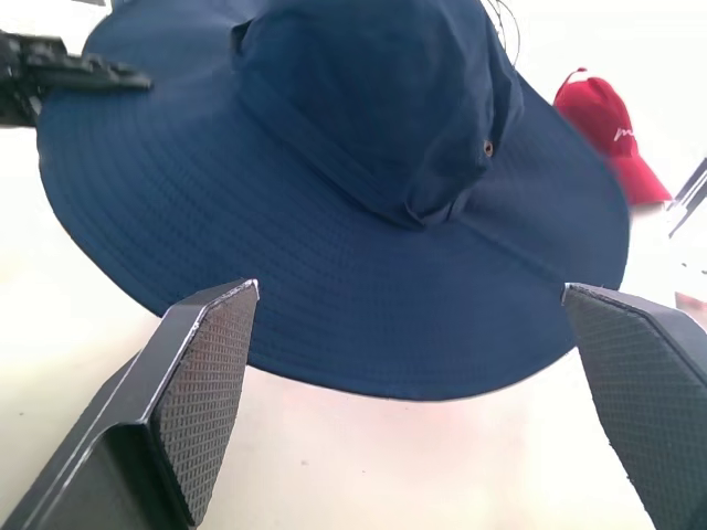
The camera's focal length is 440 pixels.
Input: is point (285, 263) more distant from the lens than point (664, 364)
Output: Yes.
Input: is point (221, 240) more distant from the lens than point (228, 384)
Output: Yes.
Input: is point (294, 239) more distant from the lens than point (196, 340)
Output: Yes.
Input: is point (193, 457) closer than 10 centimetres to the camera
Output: Yes.
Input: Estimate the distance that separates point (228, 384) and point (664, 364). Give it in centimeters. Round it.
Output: About 8 centimetres.
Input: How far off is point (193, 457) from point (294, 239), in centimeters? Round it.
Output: About 10 centimetres.
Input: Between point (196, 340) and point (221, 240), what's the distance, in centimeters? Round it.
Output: About 9 centimetres.
